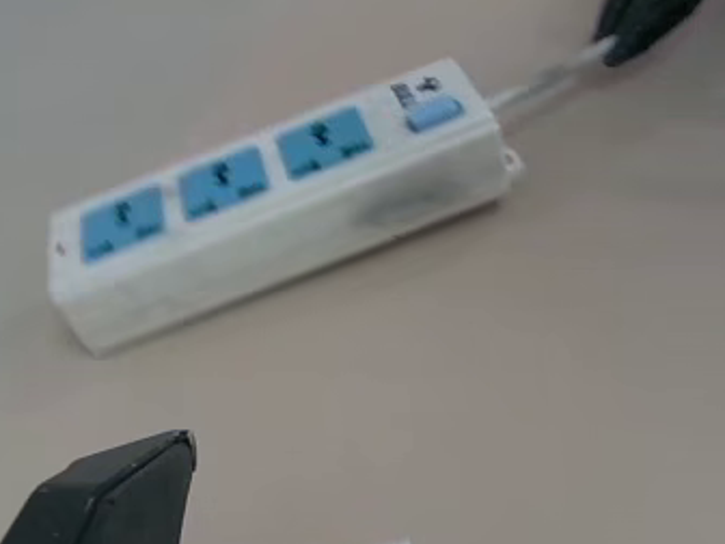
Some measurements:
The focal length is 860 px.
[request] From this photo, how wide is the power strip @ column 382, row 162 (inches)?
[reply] Approx. 2.2 inches
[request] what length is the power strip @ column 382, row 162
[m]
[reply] Approx. 0.165 meters
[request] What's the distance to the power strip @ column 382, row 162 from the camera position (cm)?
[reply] Approx. 29.5 centimeters
